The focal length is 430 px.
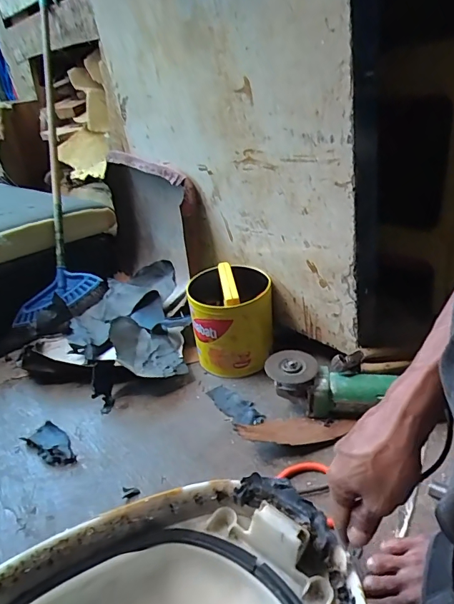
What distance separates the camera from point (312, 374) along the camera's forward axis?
649 mm

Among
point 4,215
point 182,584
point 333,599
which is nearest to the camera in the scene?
point 333,599

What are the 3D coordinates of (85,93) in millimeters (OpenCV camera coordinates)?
(-379, -560, 1157)

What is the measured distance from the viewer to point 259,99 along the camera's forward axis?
60.9cm

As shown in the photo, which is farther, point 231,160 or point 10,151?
point 10,151

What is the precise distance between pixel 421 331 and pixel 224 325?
38.1 centimetres

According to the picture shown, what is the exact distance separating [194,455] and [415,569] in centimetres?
31.9

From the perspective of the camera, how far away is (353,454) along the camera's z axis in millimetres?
358

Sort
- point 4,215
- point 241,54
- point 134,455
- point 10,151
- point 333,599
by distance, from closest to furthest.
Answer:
point 333,599
point 241,54
point 134,455
point 4,215
point 10,151

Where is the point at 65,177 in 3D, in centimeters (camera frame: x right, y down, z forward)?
(-47.9, -37.0, 128.1)

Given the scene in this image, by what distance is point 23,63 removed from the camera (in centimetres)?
122.7

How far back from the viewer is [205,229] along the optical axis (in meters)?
0.85

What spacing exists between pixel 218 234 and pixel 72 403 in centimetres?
41.1

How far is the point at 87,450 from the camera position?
673 mm

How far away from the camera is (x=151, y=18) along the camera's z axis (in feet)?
2.30

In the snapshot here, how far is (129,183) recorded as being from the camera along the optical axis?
3.223 ft

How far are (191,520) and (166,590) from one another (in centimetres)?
6.3

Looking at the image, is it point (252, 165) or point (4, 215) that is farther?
point (4, 215)

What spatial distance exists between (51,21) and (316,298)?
3.040ft

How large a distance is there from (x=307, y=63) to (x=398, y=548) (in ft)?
1.89

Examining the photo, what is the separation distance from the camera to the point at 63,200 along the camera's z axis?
103.9 cm

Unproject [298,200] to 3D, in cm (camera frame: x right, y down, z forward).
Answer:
(10.7, -15.2, 64.4)
